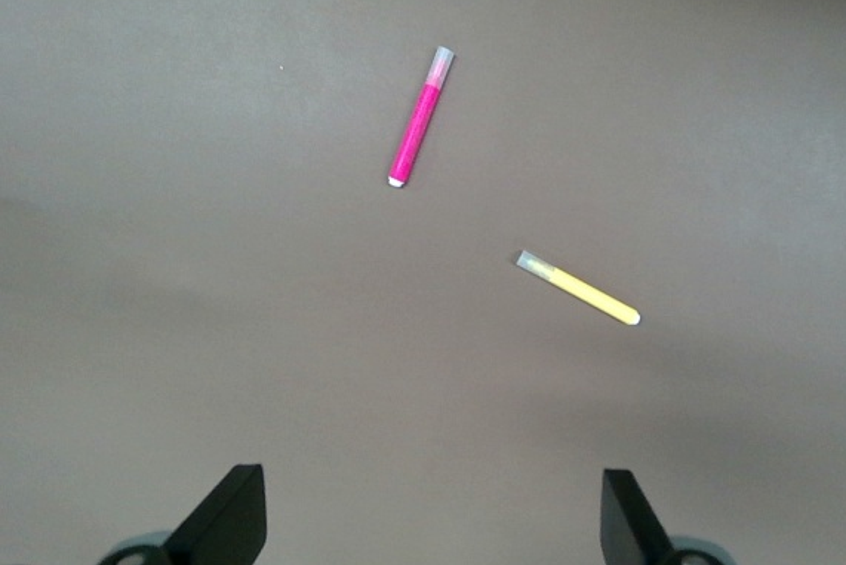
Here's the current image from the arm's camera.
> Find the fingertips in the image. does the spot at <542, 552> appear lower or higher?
lower
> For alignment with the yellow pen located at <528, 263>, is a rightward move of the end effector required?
yep
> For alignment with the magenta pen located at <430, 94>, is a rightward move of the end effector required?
nope
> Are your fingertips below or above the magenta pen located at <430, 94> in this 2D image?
below
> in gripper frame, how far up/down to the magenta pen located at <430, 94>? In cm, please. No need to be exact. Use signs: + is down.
-18
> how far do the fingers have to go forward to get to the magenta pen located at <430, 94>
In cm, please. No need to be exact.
39
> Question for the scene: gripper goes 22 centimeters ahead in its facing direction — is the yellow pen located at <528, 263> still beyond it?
yep
